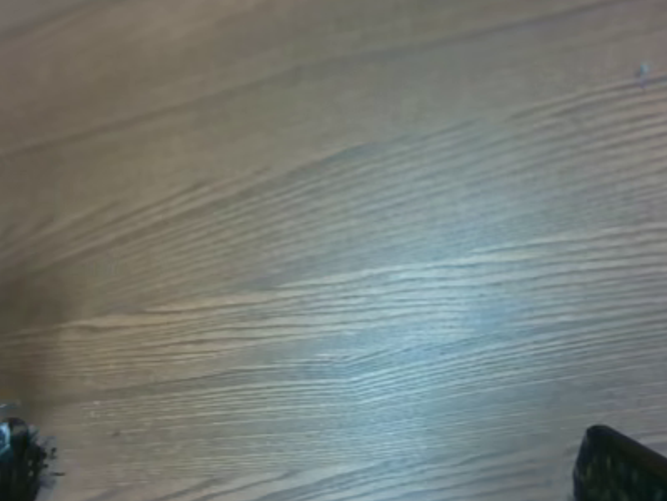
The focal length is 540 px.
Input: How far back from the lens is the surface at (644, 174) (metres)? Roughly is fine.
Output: 0.45 metres
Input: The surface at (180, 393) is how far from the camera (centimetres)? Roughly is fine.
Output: 50 centimetres
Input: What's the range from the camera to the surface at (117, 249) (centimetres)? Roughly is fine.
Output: 55 centimetres
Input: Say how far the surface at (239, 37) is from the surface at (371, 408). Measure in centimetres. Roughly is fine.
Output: 40 centimetres
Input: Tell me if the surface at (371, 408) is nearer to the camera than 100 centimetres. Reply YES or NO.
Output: YES
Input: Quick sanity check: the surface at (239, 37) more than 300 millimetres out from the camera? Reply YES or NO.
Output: YES
